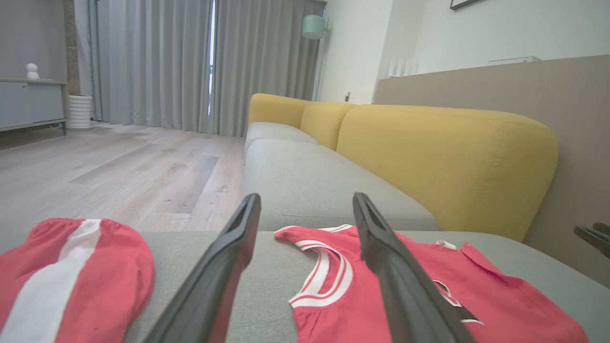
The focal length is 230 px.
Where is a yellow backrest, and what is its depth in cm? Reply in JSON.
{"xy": [469, 158], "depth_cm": 69.0}
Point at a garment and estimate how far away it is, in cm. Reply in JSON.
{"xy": [509, 313], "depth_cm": 27.8}
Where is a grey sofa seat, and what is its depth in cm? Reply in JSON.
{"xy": [306, 180], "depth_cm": 75.6}
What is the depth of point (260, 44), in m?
3.187
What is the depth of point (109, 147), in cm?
198.1
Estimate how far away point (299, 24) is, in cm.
321.8
